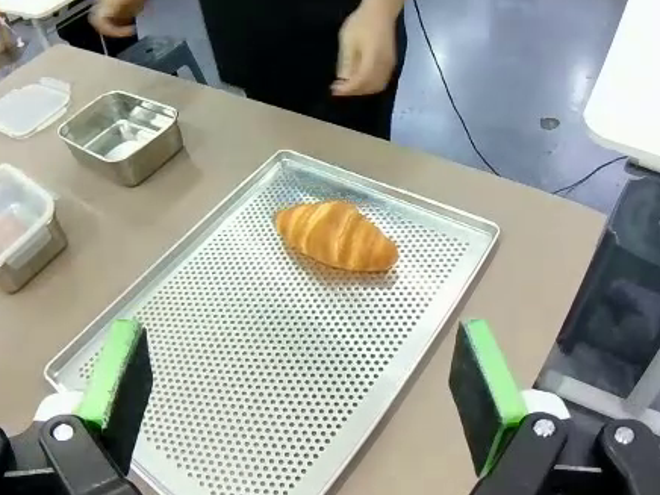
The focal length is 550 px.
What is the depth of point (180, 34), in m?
3.195
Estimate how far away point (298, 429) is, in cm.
43.4
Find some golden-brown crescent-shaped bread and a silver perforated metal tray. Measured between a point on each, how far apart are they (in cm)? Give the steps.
Golden-brown crescent-shaped bread: at (336, 235), depth ≈ 54.0 cm
Silver perforated metal tray: at (226, 358), depth ≈ 50.1 cm
Gap in the image plane ≈ 15.7 cm
Depth gap = 54.0 - 50.1 = 3.9 cm
Total distance = sqrt(gap in the image plane^2 + depth gap^2) = sqrt(15.7^2 + 3.9^2) = 16.2 cm
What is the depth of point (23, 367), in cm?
52.4
